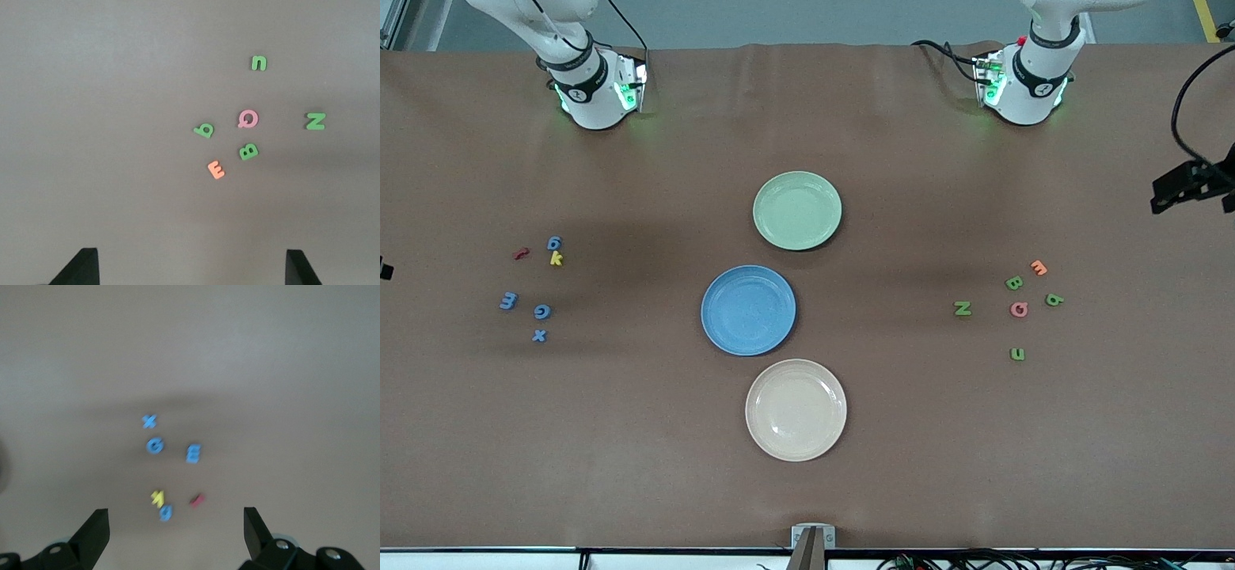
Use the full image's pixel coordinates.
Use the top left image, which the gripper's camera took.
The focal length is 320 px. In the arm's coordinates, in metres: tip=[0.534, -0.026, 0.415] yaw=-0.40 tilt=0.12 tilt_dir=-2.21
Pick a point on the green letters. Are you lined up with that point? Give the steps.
Green letters: pixel (249, 151)
Spot straight below the gripper: (213, 132)
Offset right in the picture ≈ 0.065 m
Offset up in the picture ≈ -0.036 m
Picture right, in the arm's axes = (cos(yaw), sin(yaw)) = (cos(-0.40), sin(-0.40)) = (0.921, -0.389)
Picture up, in the arm's axes = (-sin(yaw), cos(yaw)) = (0.389, 0.921)
Move = offset right × picture right + offset up × picture up = 0.065 × (0.921, -0.389) + (-0.036) × (0.389, 0.921) = (0.046, -0.058) m
Goal = tip + move = (0.534, -0.026) + (0.046, -0.058) = (0.580, -0.084) m
Distance to move = √(0.046² + (-0.058)²) = 0.074 m
Lined up (within 0.02 m)? 0.074 ≥ 0.02, so no
